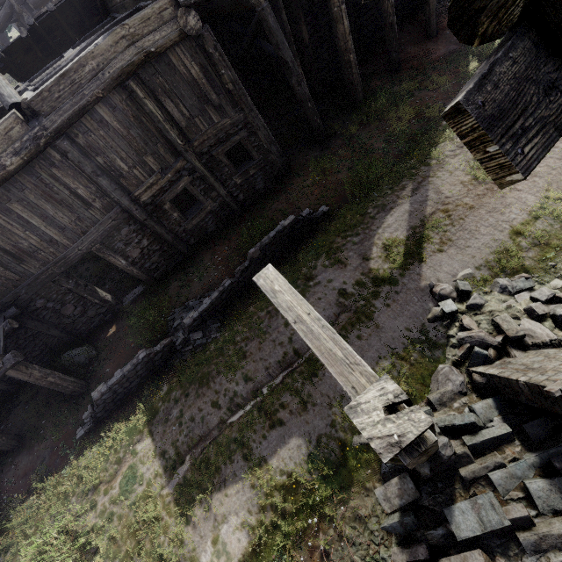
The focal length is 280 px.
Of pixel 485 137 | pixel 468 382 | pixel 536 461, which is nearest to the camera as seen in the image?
pixel 485 137

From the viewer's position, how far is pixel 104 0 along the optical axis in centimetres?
1109

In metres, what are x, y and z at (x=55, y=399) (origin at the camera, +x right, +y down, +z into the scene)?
(-7.13, 3.76, 8.89)

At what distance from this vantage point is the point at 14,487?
764 centimetres

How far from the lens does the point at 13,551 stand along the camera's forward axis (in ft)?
21.2

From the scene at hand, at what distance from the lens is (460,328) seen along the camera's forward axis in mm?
5648

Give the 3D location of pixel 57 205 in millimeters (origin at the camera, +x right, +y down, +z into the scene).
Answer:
(-6204, -2084, 7801)

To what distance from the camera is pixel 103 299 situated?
383 inches

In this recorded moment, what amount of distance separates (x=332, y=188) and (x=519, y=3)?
29.4 feet

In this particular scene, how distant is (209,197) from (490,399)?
9.42 m

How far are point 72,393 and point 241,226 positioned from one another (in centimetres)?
756

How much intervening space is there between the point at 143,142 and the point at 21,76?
8.73 m

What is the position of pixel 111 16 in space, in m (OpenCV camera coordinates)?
(-6.72, -10.52, 11.16)

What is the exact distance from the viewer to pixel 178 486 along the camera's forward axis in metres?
5.98

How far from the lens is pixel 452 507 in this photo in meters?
4.08

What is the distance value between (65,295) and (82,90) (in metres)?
5.94

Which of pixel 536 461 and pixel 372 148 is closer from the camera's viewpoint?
pixel 536 461

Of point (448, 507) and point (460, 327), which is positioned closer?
point (448, 507)

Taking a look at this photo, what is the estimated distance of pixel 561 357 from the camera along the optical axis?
4293 mm

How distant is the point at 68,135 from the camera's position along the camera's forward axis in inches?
284

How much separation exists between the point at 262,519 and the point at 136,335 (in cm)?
660

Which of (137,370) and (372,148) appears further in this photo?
(372,148)

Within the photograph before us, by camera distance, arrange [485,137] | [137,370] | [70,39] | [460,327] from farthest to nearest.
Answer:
[70,39]
[137,370]
[460,327]
[485,137]
